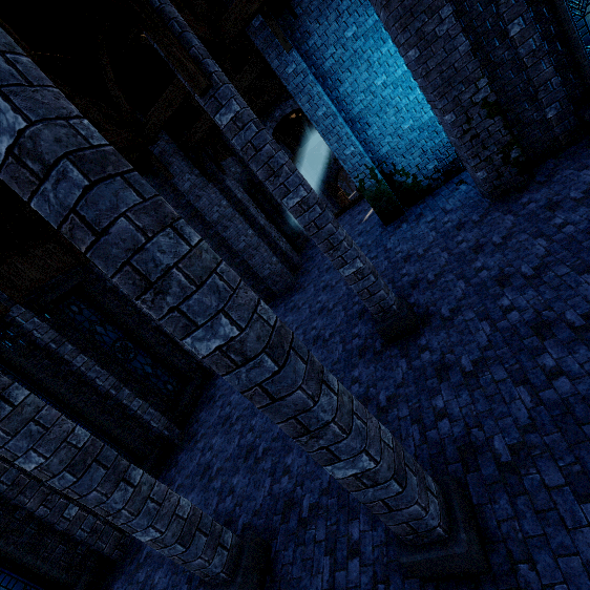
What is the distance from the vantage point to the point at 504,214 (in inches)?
301

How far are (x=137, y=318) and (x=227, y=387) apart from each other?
156 inches

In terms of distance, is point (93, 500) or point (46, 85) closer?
point (46, 85)

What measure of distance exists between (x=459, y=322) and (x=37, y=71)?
6.23 m

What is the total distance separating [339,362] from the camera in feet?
24.9

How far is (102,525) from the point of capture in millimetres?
7567

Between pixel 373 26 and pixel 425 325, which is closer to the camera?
pixel 425 325

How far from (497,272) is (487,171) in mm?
3133

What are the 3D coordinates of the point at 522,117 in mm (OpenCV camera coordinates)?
(5248, -4093, 7828)

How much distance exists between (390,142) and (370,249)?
353 centimetres

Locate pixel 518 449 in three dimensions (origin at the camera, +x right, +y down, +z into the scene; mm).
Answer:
(2544, 1769, 3779)

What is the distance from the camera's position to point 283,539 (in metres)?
4.99

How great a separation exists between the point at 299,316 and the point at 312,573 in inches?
302

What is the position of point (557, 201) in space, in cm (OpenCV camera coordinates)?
(524, -186, 671)

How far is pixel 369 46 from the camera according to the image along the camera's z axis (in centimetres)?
1005

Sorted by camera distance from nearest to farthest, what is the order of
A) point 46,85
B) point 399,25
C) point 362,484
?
1. point 46,85
2. point 362,484
3. point 399,25

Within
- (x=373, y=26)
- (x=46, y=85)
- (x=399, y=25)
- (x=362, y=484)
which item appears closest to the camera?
(x=46, y=85)

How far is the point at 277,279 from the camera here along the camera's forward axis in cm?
1408

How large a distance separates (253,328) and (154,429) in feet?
30.3

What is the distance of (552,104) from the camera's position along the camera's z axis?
7572 millimetres

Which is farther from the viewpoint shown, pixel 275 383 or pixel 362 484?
pixel 362 484

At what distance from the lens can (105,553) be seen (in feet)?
24.3

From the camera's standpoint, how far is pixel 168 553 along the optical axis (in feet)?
13.9
